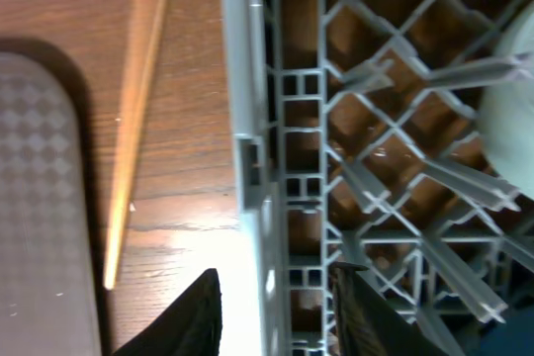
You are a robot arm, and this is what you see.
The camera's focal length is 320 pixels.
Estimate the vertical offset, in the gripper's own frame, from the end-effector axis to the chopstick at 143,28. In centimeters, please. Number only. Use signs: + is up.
7.3
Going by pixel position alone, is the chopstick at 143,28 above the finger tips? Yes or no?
yes
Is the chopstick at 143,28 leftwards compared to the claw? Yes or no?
yes
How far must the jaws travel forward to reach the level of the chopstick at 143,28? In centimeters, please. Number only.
17.1
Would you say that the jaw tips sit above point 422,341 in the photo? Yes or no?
yes
